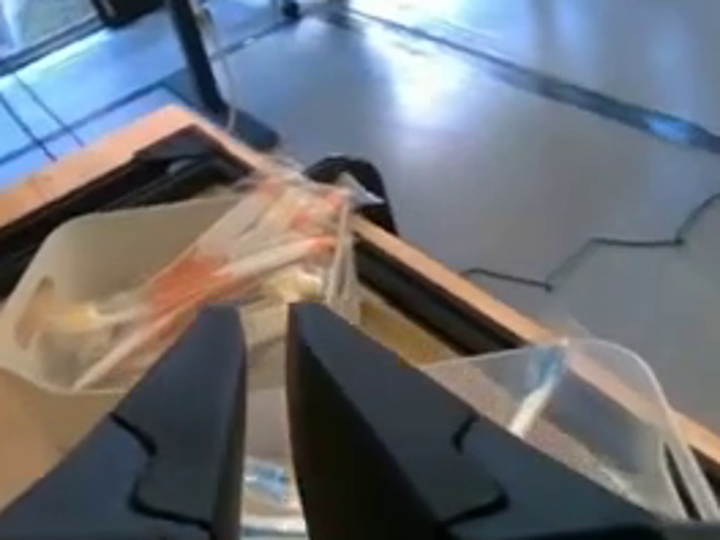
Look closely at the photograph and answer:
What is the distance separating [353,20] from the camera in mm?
3205

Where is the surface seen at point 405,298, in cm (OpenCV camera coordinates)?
(2.4, 1.6, 54.0)

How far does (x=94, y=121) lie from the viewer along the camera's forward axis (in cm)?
290.4

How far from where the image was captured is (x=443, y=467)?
0.07 metres

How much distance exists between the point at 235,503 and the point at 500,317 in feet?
1.45

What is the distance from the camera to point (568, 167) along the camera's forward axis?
7.134 feet

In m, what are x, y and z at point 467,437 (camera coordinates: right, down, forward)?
(0.008, 0.013, 0.074)

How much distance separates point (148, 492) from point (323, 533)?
3.3cm

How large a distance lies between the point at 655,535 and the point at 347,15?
333.1 centimetres

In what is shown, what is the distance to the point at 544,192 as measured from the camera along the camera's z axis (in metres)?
2.12

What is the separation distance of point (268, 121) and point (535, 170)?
89.1 centimetres

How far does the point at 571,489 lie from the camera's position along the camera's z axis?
0.220ft

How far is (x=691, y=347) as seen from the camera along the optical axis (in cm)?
166.2

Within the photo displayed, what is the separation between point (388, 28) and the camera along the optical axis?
10.020 ft

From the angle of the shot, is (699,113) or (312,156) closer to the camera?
(699,113)

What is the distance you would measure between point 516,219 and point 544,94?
0.57 m

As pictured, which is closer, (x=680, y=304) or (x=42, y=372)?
(x=42, y=372)

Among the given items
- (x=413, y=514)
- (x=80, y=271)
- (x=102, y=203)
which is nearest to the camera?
(x=413, y=514)

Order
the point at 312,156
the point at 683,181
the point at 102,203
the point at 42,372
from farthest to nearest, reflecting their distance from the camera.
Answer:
the point at 312,156 → the point at 683,181 → the point at 102,203 → the point at 42,372

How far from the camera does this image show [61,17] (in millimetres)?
3433

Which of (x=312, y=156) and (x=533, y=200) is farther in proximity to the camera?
(x=312, y=156)

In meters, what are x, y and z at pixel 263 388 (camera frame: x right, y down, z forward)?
(-0.048, 0.057, 0.435)
